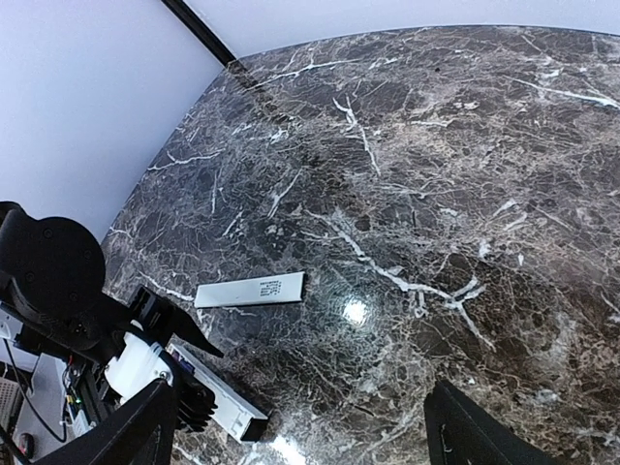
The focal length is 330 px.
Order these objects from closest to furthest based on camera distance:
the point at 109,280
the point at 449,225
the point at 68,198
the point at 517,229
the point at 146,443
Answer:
the point at 146,443 → the point at 517,229 → the point at 449,225 → the point at 109,280 → the point at 68,198

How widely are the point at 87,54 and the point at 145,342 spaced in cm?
71.1

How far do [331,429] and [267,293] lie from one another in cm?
14.4

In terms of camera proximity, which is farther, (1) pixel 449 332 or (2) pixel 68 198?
(2) pixel 68 198

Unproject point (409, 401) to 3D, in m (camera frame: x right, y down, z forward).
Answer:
(0.077, 0.120, 0.208)

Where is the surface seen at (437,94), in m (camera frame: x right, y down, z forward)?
(0.154, -0.157, 0.332)

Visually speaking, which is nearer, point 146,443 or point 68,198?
point 146,443

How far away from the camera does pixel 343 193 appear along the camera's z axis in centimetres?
33.8

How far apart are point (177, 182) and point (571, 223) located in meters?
0.577

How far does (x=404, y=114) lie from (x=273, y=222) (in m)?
0.192

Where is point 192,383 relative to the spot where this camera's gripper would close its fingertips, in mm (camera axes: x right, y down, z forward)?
(-69, 42, 93)

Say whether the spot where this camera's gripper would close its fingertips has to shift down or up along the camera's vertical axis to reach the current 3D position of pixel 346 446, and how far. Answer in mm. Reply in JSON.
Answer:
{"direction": "down", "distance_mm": 108}

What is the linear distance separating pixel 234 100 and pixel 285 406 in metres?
0.555

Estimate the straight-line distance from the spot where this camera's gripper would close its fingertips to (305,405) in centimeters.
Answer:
17.9

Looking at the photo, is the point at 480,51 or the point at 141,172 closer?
the point at 480,51

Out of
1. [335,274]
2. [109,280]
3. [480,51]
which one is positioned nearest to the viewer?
[335,274]

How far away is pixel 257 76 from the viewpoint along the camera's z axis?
0.617 metres

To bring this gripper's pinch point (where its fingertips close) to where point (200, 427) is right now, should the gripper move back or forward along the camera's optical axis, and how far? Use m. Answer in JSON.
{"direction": "forward", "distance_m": 0.088}

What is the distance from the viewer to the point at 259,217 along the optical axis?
1.287 ft

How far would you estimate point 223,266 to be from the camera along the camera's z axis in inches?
15.19

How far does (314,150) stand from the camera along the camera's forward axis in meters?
0.397

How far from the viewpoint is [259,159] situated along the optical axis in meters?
0.455

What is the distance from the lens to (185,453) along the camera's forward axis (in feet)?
0.926

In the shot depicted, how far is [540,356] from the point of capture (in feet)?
0.563

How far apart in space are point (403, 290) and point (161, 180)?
1.758 feet

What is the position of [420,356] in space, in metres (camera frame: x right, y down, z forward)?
(0.087, 0.089, 0.220)

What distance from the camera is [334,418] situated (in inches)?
9.06
